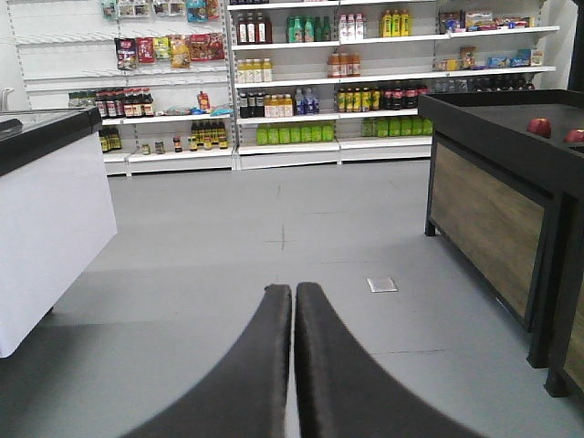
the point at 382,267 camera distance ... 219 cm
the point at 303,40 camera distance ... 382 cm
the point at 314,198 camera distance ... 321 cm
the point at 305,201 camera distance ... 316 cm
